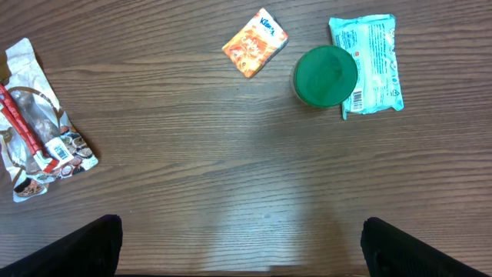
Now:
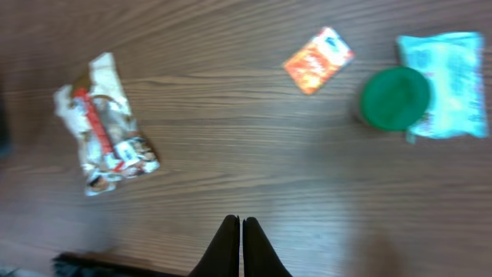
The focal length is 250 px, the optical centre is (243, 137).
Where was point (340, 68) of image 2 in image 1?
[277, 50]
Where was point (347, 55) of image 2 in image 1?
[282, 37]
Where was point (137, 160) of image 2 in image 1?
[71, 157]
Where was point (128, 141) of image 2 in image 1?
[59, 138]
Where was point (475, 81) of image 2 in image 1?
[393, 59]
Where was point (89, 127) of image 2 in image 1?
[9, 124]
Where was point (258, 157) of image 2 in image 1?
[204, 144]
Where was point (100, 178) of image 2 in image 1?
[29, 181]
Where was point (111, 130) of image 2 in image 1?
[38, 126]
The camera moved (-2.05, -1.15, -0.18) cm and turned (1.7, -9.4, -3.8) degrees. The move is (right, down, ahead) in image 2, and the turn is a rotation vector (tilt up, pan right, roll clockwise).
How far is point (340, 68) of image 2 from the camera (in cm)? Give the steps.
Same point in image 1: (277, 50)
Lens distortion: small
With the camera's turn undone = (277, 50) rotated by (-1.7, 9.4, 3.8) degrees = (325, 59)
Parallax in x = 325 − 340 = -15 px
Pixels from centre = 325 − 243 = 82 px
Depth = (focal length × move right − pixels from centre × move ahead) / parallax = (250 × (-2.05) − 82 × (-0.18)) / (-15) = (-512.5 − (-14.76)) / (-15) = -497.74 / (-15) = 33.2 cm
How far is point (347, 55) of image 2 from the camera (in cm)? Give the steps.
Same point in image 1: (282, 37)
Lens distortion: small
With the camera's turn undone = (282, 37) rotated by (-1.7, 9.4, 3.8) degrees = (331, 46)
Parallax in x = 331 − 347 = -16 px
Pixels from centre = 331 − 243 = 88 px
Depth = (focal length × move right − pixels from centre × move ahead) / parallax = (250 × (-2.05) − 88 × (-0.18)) / (-16) = (-512.5 − (-15.84)) / (-16) = -496.66 / (-16) = 31.0 cm
